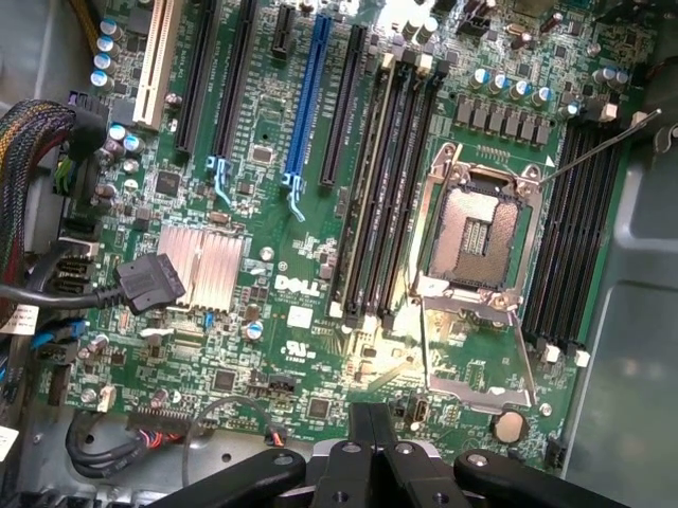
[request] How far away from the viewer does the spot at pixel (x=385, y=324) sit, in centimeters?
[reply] 24.5 cm
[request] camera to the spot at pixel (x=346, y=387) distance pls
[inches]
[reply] 10.0 in
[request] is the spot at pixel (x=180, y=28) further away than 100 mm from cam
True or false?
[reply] true
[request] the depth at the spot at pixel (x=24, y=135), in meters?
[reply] 0.148 m
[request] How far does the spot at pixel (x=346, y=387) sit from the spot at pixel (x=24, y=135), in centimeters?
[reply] 20.1 cm
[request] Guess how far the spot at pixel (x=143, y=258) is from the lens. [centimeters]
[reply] 17.8 cm
